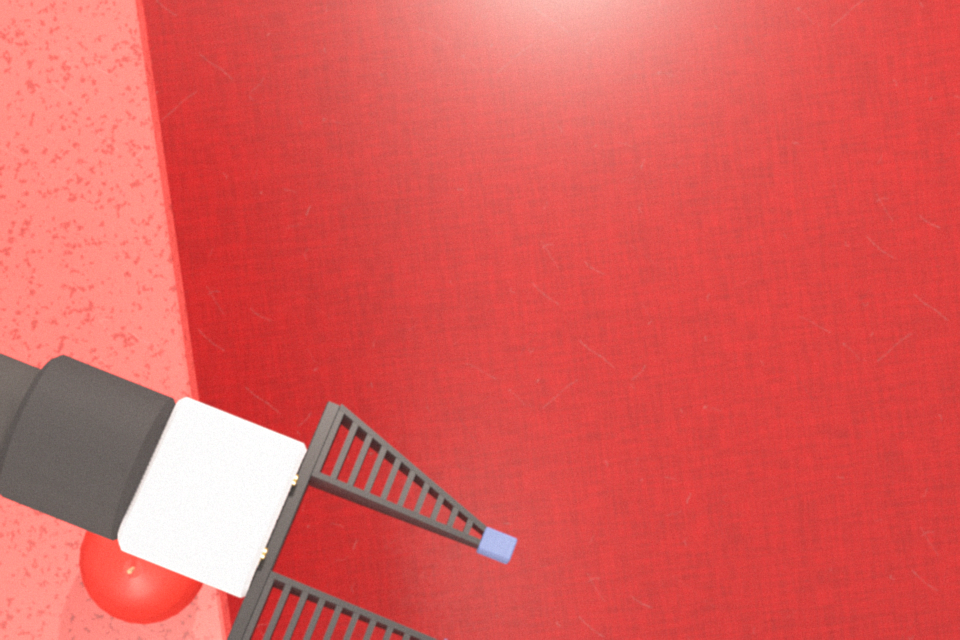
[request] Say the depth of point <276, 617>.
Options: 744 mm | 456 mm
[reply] 744 mm
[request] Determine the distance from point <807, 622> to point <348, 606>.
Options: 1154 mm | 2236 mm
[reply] 1154 mm
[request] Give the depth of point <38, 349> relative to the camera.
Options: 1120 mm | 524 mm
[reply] 1120 mm
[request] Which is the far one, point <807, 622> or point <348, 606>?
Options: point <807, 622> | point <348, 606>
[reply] point <807, 622>
